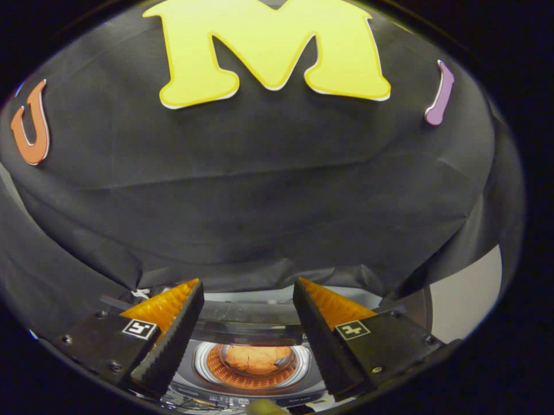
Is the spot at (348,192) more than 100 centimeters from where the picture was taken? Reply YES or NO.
NO.
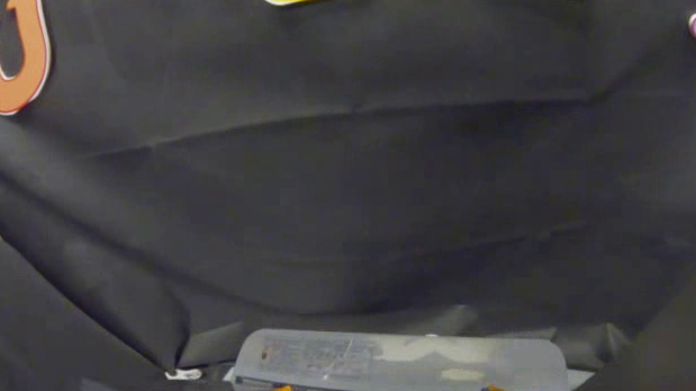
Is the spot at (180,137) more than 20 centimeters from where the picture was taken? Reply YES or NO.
YES.
